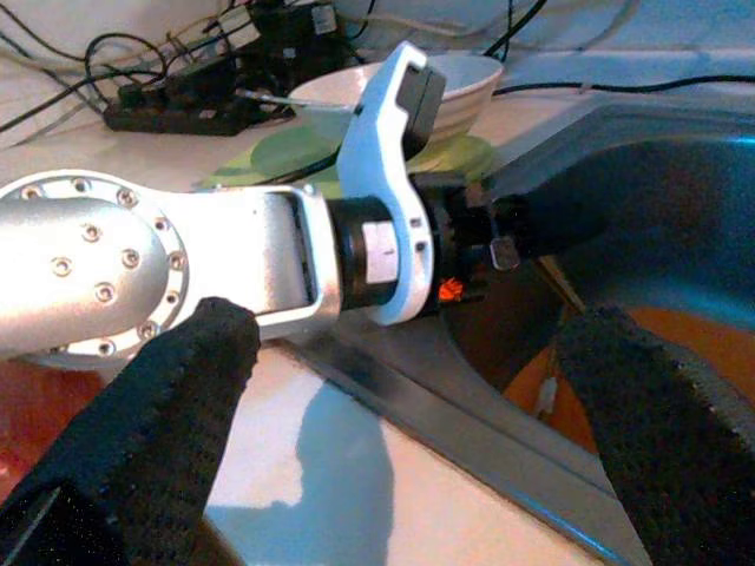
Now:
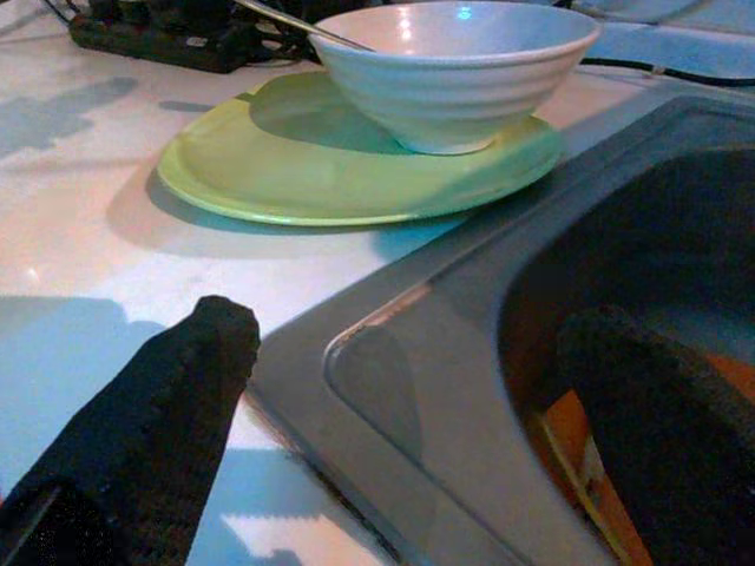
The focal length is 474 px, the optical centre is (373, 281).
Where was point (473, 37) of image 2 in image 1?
hidden
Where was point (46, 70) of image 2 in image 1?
[90, 152]
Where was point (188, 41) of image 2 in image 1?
[200, 115]
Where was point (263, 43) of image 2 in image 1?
[261, 107]
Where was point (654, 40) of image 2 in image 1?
[581, 63]
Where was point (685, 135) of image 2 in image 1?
[603, 136]
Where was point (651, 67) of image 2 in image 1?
[581, 85]
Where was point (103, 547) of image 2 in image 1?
on the gripper
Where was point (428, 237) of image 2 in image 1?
hidden
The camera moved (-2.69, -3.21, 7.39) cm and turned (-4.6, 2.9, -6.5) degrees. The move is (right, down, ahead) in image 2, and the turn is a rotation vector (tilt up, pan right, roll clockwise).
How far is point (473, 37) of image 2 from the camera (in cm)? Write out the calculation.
In image 1: hidden, so can't triangulate
Depth ≈ 31.4 cm
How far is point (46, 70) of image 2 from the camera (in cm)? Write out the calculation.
In image 1: (90, 152)
Lens distortion: small
Corrected for the turn = (90, 152) rotated by (4.6, -2.9, 6.5) degrees = (67, 70)
Parallax in x = 67 - 46 = 21 px
Pixels from centre = 67 - 373 = -306 px
Depth = (focal length · move right - pixels from centre · move ahead) / parallax = (474 · (-2.69) - (-306) · 7.39) / 21 = (-1275.06 - (-2261.34)) / 21 = 986.28 / 21 = 47.0 cm
